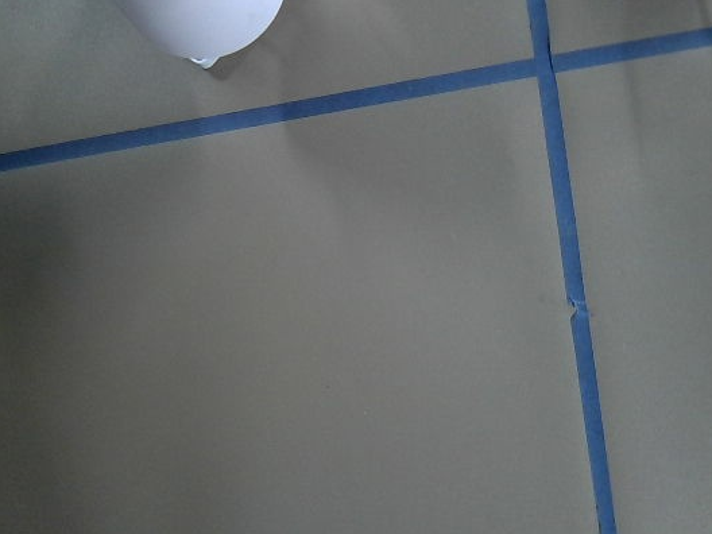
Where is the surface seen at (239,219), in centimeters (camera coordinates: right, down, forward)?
(-6.7, -2.7, 35.7)

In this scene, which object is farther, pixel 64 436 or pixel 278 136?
pixel 64 436

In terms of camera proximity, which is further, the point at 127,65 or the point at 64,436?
the point at 64,436

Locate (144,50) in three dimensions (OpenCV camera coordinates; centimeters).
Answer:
(-11.8, -12.1, 34.8)

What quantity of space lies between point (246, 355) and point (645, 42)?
281mm

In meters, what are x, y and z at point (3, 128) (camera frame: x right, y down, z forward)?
(-0.203, -0.080, 0.355)

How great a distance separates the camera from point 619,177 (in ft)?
1.141

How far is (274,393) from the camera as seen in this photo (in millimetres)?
367

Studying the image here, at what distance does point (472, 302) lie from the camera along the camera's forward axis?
0.358 meters

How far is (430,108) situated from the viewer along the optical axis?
0.347 meters

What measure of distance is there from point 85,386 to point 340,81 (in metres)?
0.232

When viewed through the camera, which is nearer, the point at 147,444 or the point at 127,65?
the point at 127,65

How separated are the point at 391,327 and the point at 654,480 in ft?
0.576

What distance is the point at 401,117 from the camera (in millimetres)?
348

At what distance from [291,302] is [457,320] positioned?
3.75 inches

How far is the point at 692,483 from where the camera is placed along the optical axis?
0.365m

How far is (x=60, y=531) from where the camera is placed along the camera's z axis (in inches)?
14.99

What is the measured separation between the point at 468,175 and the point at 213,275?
0.155m

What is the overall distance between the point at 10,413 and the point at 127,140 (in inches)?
7.05

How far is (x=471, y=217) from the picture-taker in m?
0.352

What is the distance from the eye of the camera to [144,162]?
355 mm
